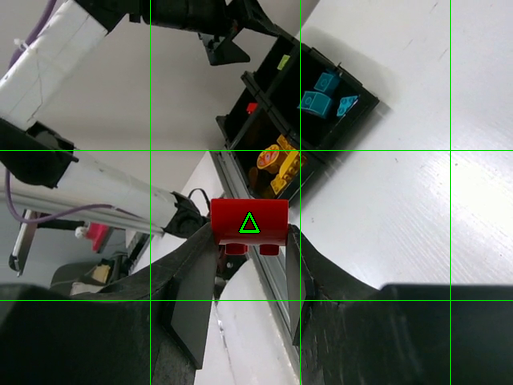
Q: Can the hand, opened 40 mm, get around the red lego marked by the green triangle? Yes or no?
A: Yes.
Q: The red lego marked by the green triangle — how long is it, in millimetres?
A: 31 mm.
